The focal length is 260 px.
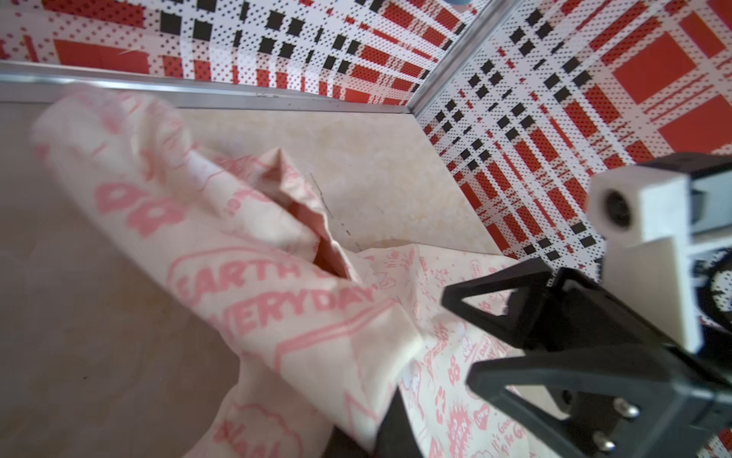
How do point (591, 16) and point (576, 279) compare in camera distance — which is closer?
point (576, 279)

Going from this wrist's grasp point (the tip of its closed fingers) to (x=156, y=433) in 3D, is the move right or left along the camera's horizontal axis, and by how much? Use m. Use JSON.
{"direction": "left", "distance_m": 0.134}

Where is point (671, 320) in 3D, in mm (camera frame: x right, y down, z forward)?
(154, 45, 130)

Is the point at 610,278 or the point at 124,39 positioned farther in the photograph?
the point at 124,39

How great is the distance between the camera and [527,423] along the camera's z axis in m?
0.126

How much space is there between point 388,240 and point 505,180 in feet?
1.240

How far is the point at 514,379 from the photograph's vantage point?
12.2 centimetres

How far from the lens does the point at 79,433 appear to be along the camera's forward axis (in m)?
0.145

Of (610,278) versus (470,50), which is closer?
(610,278)

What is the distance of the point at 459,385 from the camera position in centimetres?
30.6

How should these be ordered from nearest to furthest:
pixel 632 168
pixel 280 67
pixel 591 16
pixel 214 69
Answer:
pixel 632 168
pixel 214 69
pixel 280 67
pixel 591 16

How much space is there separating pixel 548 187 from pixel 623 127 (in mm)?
144

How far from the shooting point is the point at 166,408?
0.168 metres

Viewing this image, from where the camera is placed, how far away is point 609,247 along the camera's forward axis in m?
0.156

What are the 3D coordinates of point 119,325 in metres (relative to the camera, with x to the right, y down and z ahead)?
(-0.169, 0.063, 0.173)

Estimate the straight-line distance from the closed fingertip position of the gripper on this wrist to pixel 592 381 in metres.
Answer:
0.101

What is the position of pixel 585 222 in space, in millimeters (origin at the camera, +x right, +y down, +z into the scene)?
(436, -7, 518)

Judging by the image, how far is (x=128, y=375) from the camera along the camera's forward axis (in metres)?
0.166

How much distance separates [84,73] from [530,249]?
2.487ft

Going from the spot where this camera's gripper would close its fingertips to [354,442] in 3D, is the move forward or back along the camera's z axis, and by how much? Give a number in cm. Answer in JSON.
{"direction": "back", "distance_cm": 3.6}

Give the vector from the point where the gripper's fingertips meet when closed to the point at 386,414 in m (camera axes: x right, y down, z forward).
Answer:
(0.004, -0.005, -0.029)

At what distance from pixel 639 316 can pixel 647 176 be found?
7.7 centimetres

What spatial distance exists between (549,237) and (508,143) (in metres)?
0.213

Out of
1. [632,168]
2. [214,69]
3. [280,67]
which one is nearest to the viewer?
[632,168]

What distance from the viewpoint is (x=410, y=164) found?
1.625 ft

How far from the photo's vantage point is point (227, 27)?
0.305 metres

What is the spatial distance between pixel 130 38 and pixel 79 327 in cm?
26.7
